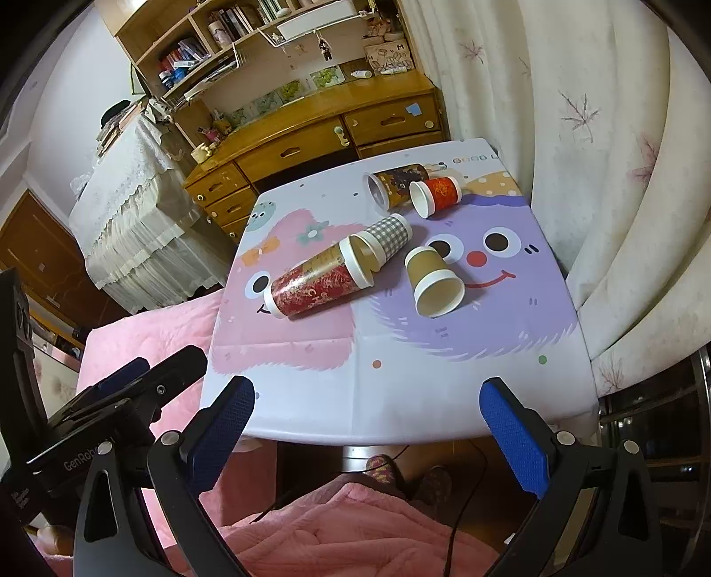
**Question:** I want to know how far the surface at x=445, y=294 is from the camera. Roughly is fine.
**Answer:** 395 mm

**Question:** The surface at x=433, y=294 is how far from the surface at x=445, y=294? Roughly is fine.
**Answer:** 19 mm

**Question:** Checking: how far is the surface at x=433, y=294 from my camera right now? Roughly is fine.
**Answer:** 396 mm

**Question:** Depth of the surface at x=567, y=416 from the viewer? Roughly is fine.
**Answer:** 275 mm

